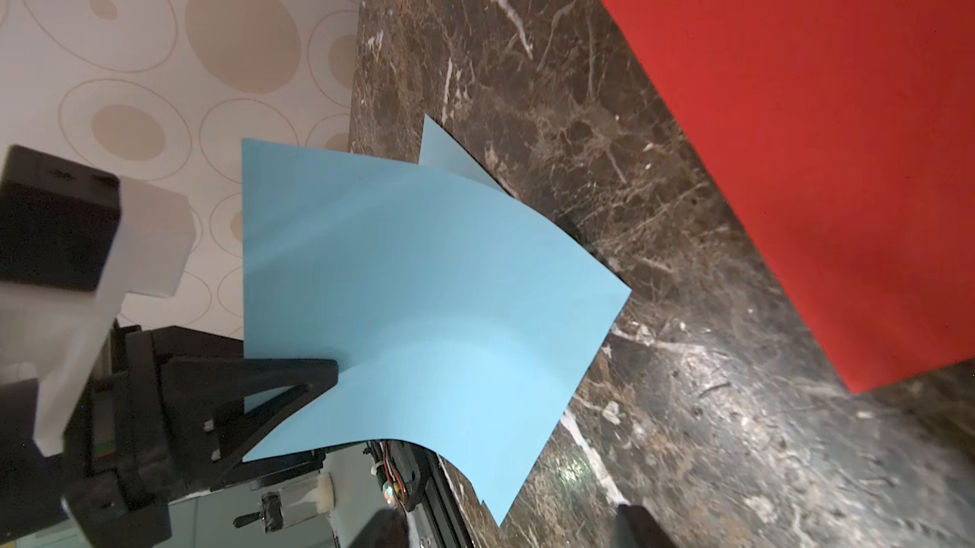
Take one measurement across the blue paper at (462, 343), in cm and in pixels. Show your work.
Physical size ~ 15.9 cm
Opposite edges: (244, 289), (583, 374)
Apparent size = sqrt((583 - 244)**2 + (374 - 289)**2) = 349 px
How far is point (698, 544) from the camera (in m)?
0.15
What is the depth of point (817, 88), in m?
0.11
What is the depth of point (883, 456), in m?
0.11
